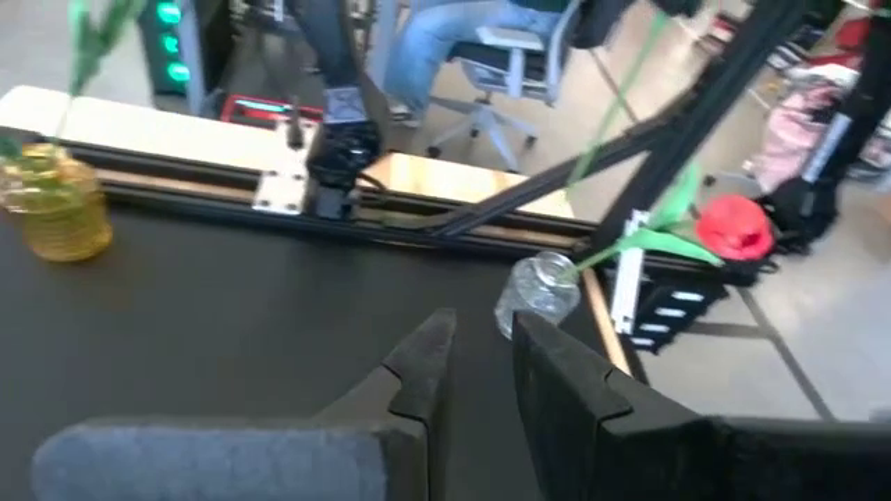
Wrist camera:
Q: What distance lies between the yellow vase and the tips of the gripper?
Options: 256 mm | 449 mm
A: 449 mm
